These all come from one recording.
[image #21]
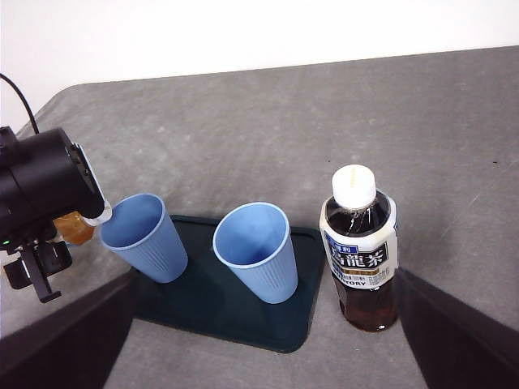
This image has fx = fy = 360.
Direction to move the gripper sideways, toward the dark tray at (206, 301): left.
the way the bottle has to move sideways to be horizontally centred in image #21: left.
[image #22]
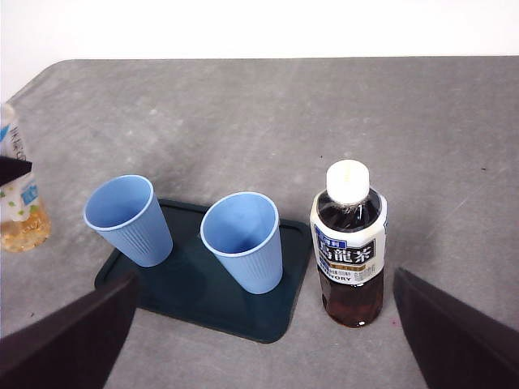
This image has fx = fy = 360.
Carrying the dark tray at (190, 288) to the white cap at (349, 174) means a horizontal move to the right in the frame.
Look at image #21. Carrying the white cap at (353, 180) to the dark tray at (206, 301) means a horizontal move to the left in the frame.
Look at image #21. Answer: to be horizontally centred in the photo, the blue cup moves right.
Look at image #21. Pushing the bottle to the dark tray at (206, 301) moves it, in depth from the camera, farther
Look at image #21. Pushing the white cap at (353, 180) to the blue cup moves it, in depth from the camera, farther
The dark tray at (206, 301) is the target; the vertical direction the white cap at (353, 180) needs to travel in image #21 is down.
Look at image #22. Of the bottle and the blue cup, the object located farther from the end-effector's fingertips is the blue cup.
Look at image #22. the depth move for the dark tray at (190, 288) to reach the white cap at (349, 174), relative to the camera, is closer
